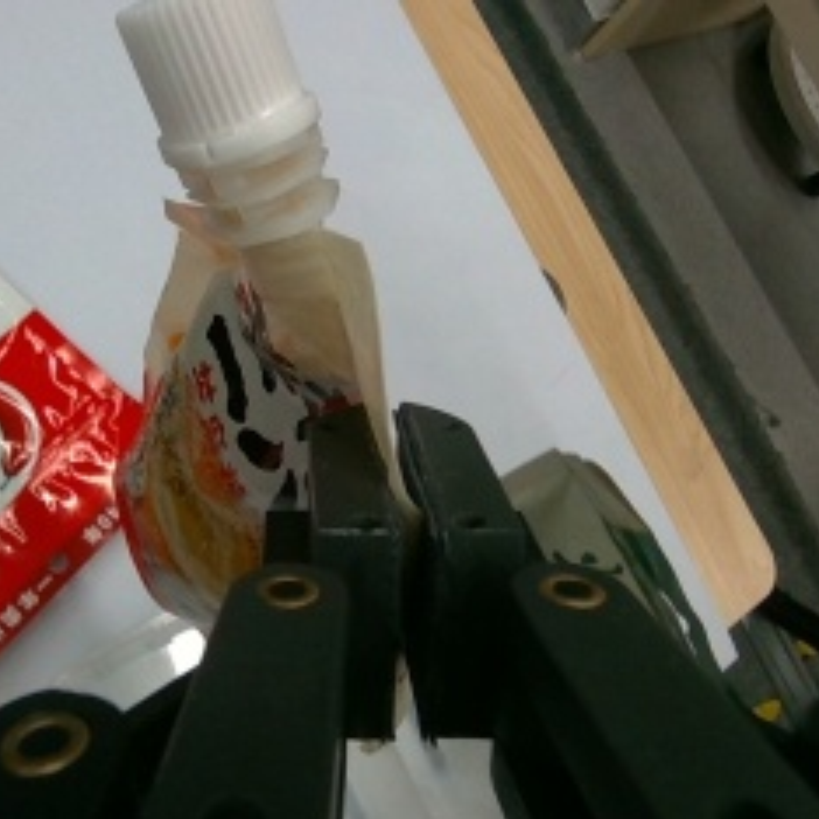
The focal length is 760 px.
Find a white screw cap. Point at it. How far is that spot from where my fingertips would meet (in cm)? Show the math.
Where the fingertips would meet: pixel (377, 463), depth ≈ 11.2 cm
White screw cap: pixel (232, 106), depth ≈ 8.6 cm
Forward = object depth - fingertip depth = 8.6 - 11.2 = -2.6 cm
Right of the fingertips ≈ -1.8 cm
Down from the fingertips ≈ -4.2 cm
Total distance = √(forward² + right² + down²) = √((-2.6)² + (-1.8)² + (-4.2)²) = 5.3 cm
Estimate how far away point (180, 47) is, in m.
0.08
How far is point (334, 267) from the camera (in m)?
0.10
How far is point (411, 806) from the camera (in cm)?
35.4
